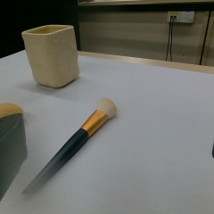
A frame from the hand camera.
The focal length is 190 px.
Of the cream square cup near x=51, y=54 and the slimmer brush near x=79, y=134, the more distant from the viewpoint is the cream square cup.
The spot at pixel x=13, y=69 appears at a camera distance of 0.509 metres.
Looking through the camera, the spot at pixel x=33, y=117 is about 0.308 metres away.
Measured from the camera, the spot at pixel x=196, y=184 is 0.191 metres away.
